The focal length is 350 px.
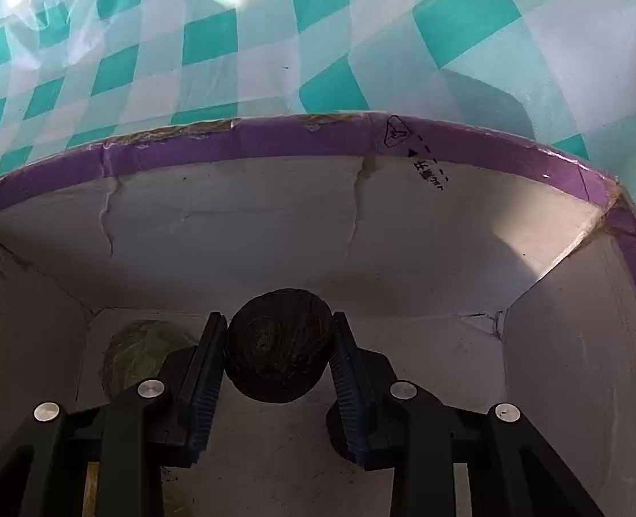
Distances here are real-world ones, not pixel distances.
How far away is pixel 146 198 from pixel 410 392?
3.92 inches

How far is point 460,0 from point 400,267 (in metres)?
0.141

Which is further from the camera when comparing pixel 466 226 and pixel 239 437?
pixel 239 437

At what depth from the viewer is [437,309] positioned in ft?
0.565

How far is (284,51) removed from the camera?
257 millimetres

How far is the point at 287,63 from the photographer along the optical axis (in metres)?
0.255

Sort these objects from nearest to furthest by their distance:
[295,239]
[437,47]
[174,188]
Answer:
[174,188]
[295,239]
[437,47]

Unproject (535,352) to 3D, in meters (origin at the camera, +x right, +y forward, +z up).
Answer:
(0.101, 0.135, -0.044)

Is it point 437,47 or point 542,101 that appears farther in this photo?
point 437,47

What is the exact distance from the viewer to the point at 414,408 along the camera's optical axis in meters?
0.070

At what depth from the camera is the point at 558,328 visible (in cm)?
11.9

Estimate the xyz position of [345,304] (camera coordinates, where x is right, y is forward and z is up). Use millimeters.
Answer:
(14, 170, -22)

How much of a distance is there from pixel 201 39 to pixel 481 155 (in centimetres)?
29.7

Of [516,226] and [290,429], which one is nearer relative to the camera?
[516,226]

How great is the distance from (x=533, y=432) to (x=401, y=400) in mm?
33

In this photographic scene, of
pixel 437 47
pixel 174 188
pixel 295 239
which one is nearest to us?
pixel 174 188

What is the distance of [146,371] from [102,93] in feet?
0.969

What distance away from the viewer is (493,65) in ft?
0.426

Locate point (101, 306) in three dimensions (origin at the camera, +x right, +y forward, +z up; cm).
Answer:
(-12.5, 17.6, -3.0)

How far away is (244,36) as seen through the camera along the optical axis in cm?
26.4

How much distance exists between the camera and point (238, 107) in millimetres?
255

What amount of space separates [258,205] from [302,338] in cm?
4.5

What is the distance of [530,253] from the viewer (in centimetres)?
12.0
